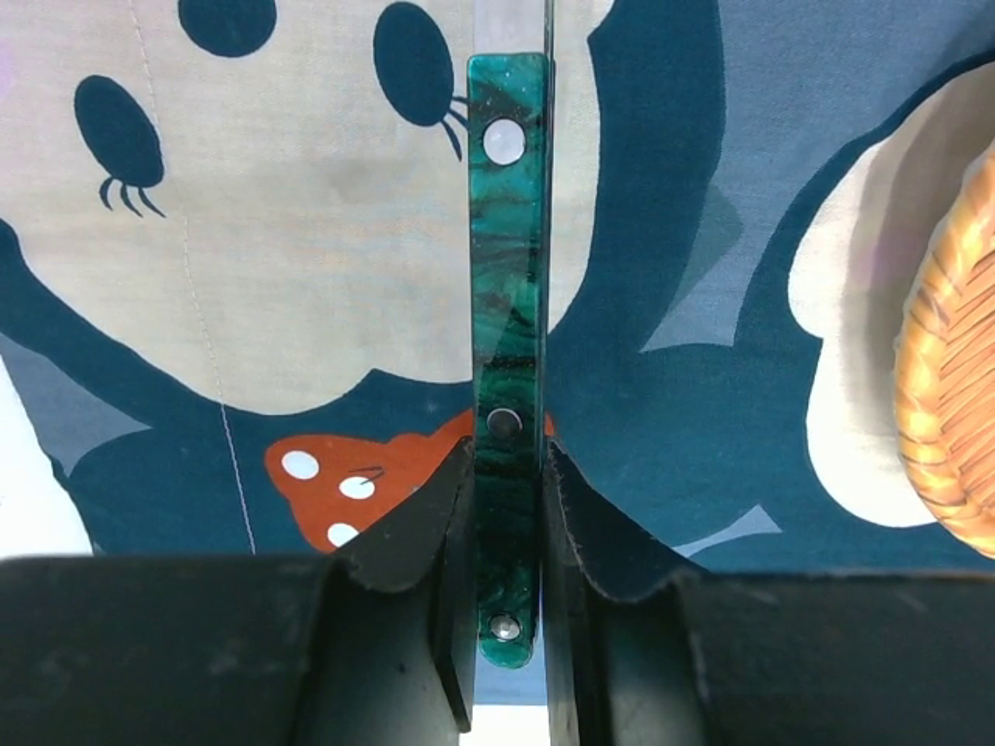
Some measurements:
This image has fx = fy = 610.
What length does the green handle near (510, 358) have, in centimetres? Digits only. 11.7
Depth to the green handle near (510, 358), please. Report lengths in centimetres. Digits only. 10.8
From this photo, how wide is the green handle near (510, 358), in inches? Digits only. 0.5
